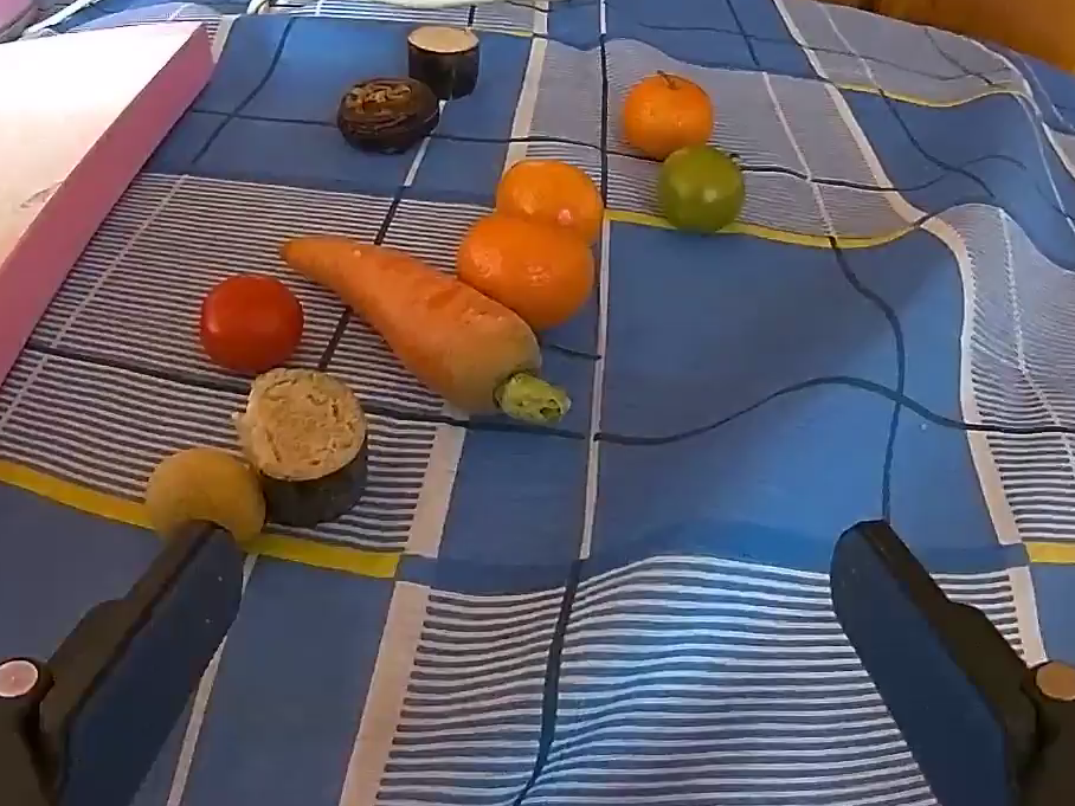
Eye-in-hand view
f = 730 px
A gripper closing on the carrot needs an opening of about 2.7 centimetres.
Measured across, the green tomato at <703, 191> comes to 3.2 centimetres.
In the comparison between the green tomato at <703, 191> and the red tomato at <250, 313>, the closer to the camera is the red tomato.
